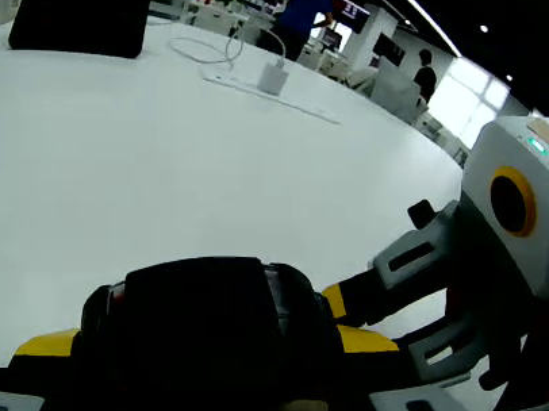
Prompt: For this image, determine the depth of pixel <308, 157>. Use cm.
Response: Around 37.1 centimeters

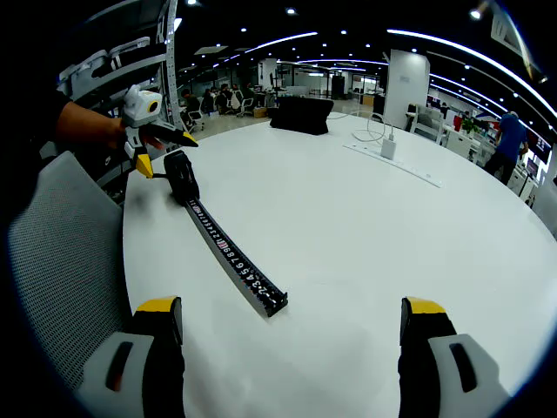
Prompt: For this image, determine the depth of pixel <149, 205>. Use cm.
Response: Around 29.7 centimeters

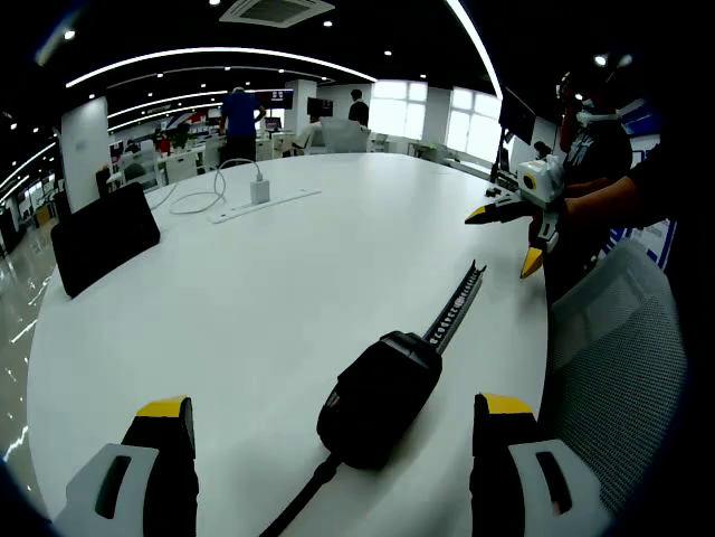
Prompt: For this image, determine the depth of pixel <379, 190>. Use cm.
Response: Around 67.1 centimeters

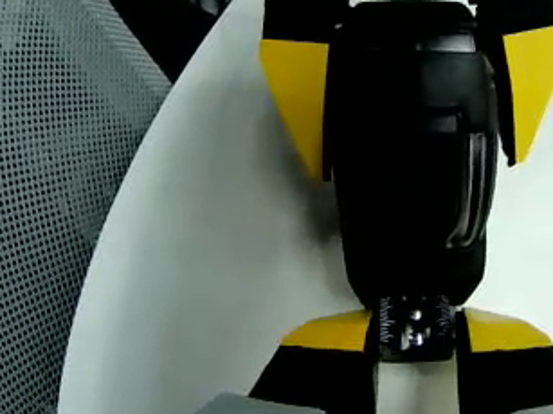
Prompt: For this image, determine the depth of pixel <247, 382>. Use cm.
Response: Around 13.0 centimeters

